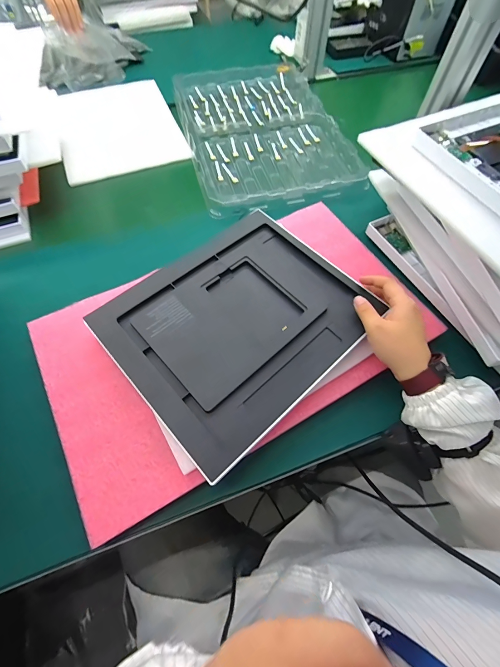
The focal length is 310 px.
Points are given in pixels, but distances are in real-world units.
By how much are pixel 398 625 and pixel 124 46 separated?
47.04 inches

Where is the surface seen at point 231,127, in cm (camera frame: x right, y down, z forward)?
(-4.1, -44.7, 67.3)

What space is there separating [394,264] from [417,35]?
0.732 metres

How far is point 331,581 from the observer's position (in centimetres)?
29.4

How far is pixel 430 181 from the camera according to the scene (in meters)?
0.391

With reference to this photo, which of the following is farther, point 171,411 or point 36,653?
point 36,653

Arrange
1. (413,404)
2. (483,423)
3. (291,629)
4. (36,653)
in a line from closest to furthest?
(291,629)
(483,423)
(413,404)
(36,653)

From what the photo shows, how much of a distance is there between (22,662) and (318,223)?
4.078ft

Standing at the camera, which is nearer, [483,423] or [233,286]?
[483,423]

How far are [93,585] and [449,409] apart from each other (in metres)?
1.050

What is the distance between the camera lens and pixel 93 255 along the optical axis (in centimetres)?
64.7

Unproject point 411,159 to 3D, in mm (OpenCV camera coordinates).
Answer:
(211, -227, 404)

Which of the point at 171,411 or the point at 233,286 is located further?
the point at 233,286

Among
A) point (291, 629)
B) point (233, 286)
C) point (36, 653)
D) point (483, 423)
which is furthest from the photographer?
point (36, 653)

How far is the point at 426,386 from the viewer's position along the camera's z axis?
340mm

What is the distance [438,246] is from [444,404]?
0.234 m

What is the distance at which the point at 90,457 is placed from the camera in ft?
1.128

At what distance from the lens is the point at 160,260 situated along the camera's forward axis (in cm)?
72.2

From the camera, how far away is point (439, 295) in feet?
1.418

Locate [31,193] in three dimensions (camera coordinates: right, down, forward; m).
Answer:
(-0.368, -0.236, 0.522)

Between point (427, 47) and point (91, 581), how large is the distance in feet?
5.526

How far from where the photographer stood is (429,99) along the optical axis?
1.636 feet

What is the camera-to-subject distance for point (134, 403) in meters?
0.370
